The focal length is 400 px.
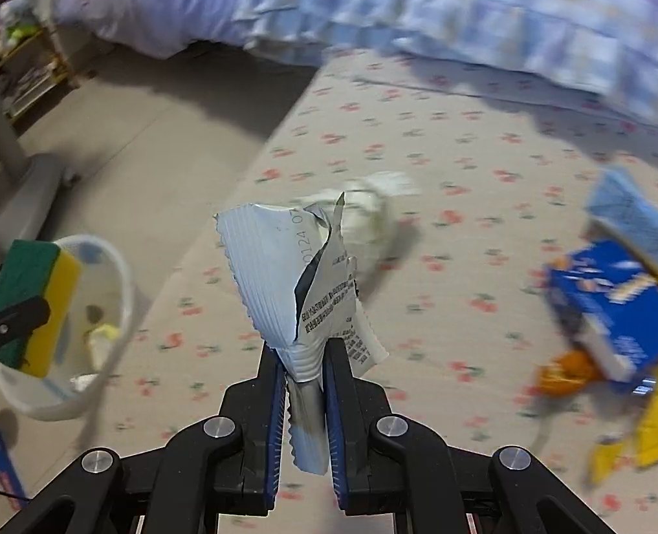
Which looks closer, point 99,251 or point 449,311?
point 449,311

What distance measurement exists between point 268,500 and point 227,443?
0.55 inches

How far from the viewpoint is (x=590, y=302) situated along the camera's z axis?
0.623 ft

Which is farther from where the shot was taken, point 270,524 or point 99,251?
point 99,251

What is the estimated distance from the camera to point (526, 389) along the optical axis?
208mm

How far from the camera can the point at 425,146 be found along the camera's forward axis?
31.7cm

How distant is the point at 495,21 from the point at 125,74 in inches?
55.80

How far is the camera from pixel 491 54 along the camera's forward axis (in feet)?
0.972

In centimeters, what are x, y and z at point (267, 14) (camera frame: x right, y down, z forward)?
(-7.8, -33.4, 44.8)

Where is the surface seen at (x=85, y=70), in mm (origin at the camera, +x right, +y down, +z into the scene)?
(-1100, -891, 1403)

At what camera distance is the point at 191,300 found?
0.280 metres

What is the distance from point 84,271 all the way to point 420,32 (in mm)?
427

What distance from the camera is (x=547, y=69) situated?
0.265m

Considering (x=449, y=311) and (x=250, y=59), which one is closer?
(x=449, y=311)

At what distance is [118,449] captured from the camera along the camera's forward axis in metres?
0.227

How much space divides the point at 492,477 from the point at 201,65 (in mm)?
1314

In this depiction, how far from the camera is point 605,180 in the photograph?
21.5cm
